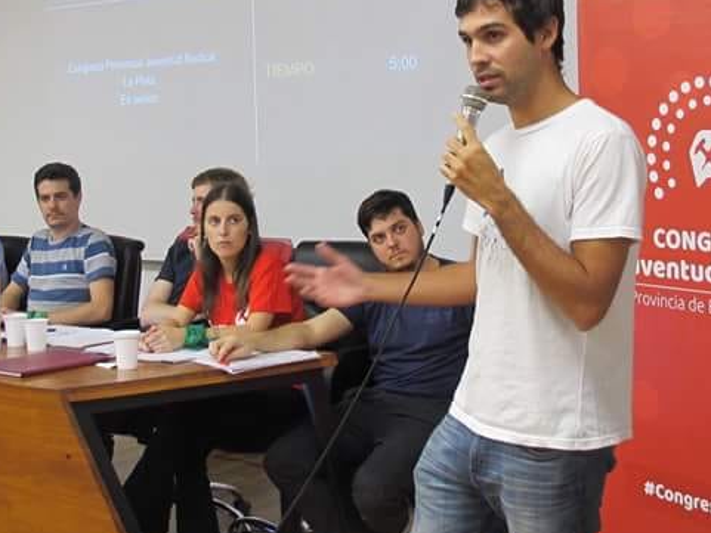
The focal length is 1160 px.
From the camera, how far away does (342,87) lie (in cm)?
436

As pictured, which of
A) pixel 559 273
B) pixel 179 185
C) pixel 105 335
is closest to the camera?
pixel 559 273

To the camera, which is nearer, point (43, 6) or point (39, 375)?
point (39, 375)

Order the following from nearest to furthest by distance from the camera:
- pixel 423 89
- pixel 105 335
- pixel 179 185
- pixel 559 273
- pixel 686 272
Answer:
pixel 559 273
pixel 686 272
pixel 105 335
pixel 423 89
pixel 179 185

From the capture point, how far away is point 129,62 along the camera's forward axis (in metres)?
5.03

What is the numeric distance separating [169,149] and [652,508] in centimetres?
292

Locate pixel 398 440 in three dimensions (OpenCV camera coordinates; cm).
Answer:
(11, 44, 293)

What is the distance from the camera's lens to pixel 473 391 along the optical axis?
1759 millimetres

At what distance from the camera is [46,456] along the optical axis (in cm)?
258

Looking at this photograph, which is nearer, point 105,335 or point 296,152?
point 105,335

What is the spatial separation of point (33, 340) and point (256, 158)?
1.84m

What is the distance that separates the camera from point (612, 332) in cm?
170

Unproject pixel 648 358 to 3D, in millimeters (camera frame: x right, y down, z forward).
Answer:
(653, 204, 2588)

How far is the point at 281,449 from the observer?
303 centimetres

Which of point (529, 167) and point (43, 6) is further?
point (43, 6)

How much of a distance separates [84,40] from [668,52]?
332 cm

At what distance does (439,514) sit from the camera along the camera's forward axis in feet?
5.96

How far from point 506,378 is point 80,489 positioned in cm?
121

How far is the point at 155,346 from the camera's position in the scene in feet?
9.41

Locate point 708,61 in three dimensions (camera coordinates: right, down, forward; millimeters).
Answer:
(753, -438, 2444)

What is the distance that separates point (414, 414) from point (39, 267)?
1603 millimetres

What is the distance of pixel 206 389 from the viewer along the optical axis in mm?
2604

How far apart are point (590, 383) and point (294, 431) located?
5.02 feet
